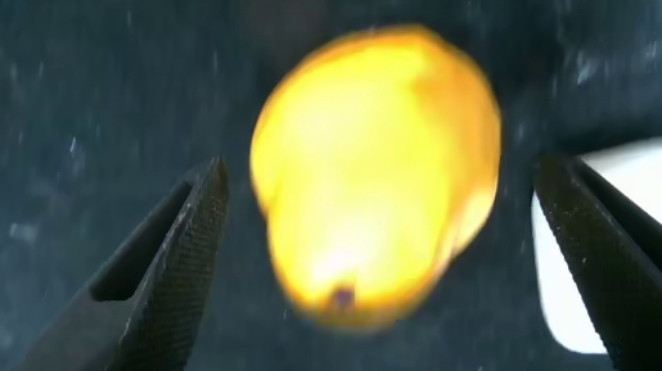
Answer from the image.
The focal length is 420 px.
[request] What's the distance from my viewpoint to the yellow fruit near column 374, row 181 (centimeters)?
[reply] Somewhere near 8 cm.
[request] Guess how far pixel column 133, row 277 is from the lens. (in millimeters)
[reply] Looks like 83 mm.
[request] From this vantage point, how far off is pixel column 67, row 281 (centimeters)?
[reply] It's about 17 cm away.
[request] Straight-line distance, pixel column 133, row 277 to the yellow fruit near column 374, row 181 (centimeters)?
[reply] ~5 cm
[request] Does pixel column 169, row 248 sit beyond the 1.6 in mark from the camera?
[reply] yes
